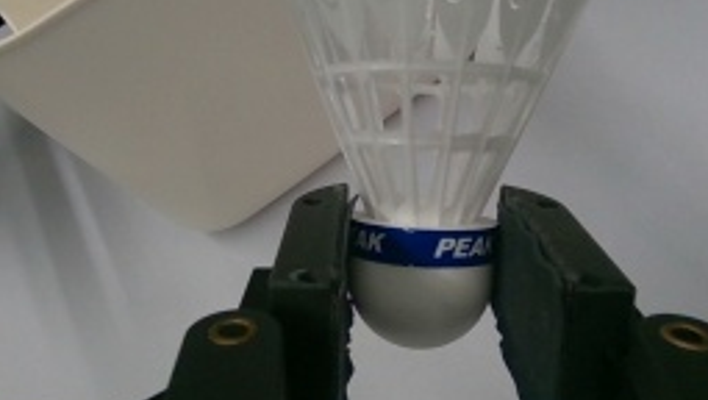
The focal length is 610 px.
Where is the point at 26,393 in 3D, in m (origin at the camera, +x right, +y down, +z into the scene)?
(-0.159, 0.093, 0.295)

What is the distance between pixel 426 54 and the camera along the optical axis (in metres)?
0.069

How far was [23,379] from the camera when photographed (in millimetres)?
300

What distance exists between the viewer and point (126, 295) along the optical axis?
30.3 centimetres

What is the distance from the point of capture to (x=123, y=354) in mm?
287

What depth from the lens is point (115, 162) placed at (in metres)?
0.227

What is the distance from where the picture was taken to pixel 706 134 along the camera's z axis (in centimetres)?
24.4

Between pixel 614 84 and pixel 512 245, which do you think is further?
pixel 614 84

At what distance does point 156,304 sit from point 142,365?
2.9 cm

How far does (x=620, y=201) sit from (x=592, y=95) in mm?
54

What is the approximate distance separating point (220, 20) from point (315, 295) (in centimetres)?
15.2

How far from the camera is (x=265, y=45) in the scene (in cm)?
21.7

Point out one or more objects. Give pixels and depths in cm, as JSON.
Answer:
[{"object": "shuttlecock", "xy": [428, 273], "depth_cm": 8.2}]

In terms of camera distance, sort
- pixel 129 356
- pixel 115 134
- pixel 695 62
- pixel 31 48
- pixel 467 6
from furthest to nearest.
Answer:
pixel 129 356, pixel 695 62, pixel 115 134, pixel 31 48, pixel 467 6

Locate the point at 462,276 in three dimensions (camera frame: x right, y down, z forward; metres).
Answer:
(0.015, 0.010, 0.083)

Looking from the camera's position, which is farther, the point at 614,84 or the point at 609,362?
the point at 614,84

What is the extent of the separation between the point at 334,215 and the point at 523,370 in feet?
0.111

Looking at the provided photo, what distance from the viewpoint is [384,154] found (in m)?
0.076
